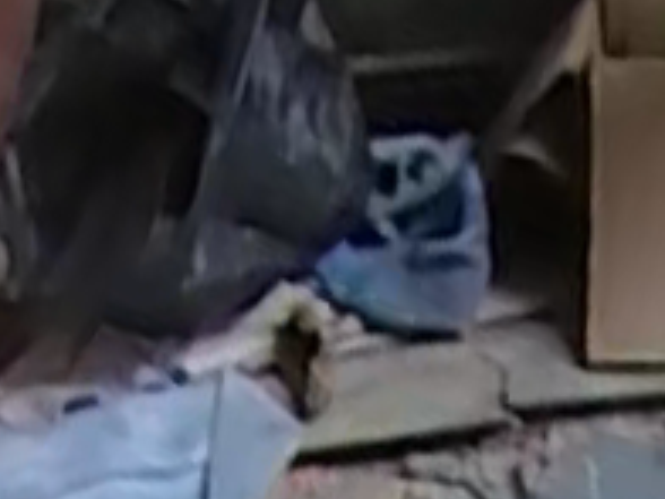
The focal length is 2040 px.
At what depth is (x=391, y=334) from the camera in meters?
0.884

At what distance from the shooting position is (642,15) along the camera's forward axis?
3.444 feet

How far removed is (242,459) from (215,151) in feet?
0.418

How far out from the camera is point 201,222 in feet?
2.811

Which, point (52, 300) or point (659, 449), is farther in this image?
point (52, 300)

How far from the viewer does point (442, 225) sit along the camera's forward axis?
34.98 inches

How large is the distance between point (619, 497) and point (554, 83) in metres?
0.178

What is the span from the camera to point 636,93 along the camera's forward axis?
2.861 feet

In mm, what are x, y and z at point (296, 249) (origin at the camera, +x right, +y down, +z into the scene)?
(-15, 0, 868)

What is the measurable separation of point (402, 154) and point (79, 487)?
0.228m

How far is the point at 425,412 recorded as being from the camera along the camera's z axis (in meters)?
0.834

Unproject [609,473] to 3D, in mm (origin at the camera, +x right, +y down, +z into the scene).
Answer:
(114, 92, 834)

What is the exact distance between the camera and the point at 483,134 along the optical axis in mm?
936

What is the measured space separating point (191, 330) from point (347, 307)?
72 millimetres

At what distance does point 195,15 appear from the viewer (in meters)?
0.836

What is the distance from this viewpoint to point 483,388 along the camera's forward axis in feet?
2.750

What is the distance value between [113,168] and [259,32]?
85mm

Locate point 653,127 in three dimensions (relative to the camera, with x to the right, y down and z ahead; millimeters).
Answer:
(139, -53, 887)

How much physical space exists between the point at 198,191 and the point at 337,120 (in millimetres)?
73
